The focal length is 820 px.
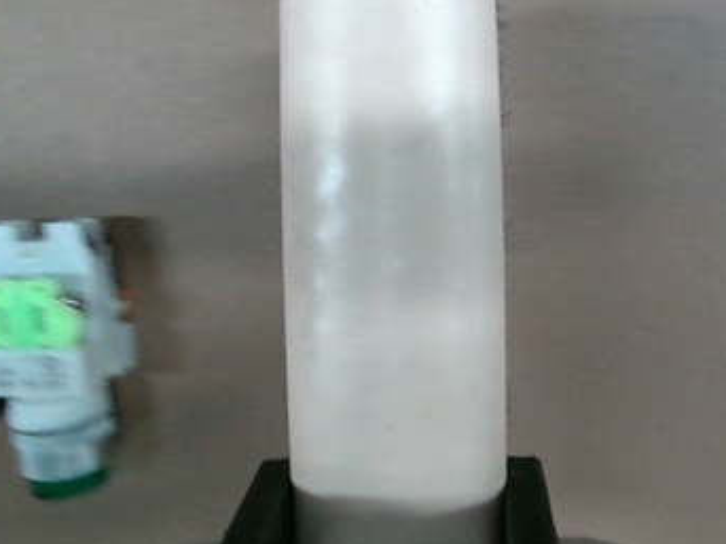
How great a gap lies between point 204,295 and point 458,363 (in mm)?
145

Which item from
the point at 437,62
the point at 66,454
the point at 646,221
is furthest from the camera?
the point at 66,454

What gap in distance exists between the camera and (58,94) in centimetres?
26.1

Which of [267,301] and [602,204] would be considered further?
[267,301]

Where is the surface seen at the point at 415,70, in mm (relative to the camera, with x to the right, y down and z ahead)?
(8, -31, 126)

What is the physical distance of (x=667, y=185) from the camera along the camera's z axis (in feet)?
0.734

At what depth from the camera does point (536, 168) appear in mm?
232

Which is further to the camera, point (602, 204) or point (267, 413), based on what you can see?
point (267, 413)

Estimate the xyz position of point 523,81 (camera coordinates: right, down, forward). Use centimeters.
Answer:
(4.6, -5.4, 22.7)

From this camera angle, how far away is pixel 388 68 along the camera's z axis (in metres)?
0.126

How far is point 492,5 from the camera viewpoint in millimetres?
135

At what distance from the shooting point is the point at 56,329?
0.806 feet

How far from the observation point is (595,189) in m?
0.229

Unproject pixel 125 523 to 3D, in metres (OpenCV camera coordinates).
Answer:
(-0.077, 0.082, 0.287)

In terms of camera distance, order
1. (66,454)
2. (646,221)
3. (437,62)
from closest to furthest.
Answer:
(437,62) < (646,221) < (66,454)

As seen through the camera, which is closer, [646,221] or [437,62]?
[437,62]

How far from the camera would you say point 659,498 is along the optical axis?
0.243 meters

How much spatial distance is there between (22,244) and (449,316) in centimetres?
16.1

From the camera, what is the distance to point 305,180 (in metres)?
0.135

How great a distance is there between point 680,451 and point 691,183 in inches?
3.15

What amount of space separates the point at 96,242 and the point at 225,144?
0.157ft

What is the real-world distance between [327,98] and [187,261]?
0.471ft
